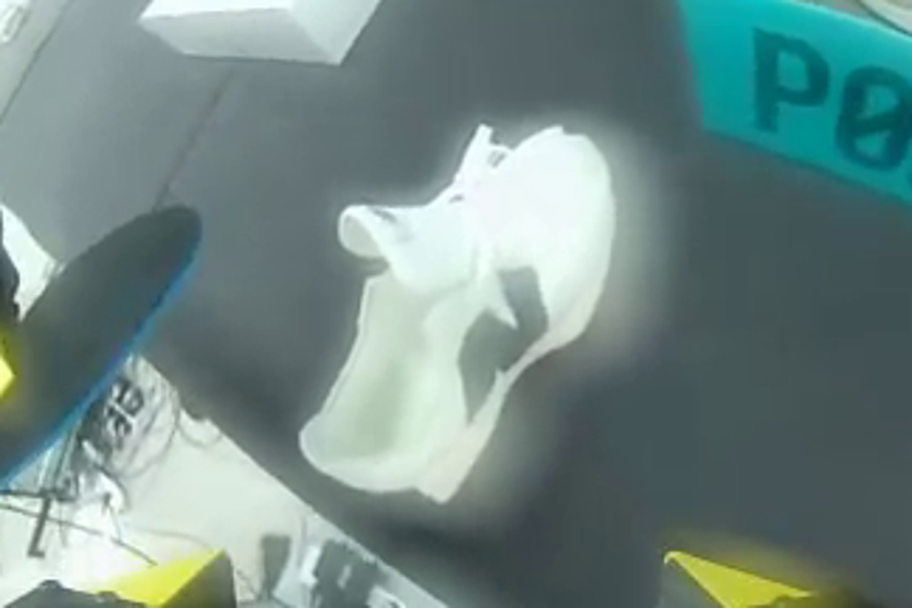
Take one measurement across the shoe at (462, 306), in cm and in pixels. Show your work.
Actual size ≈ 25.2 cm
Endpoints: (430, 495), (492, 135)
Apparent size = √((492 − 430)² + (495 − 135)²) = 365 px
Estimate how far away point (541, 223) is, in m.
0.376
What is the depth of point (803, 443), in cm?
33.1
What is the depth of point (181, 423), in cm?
167.7
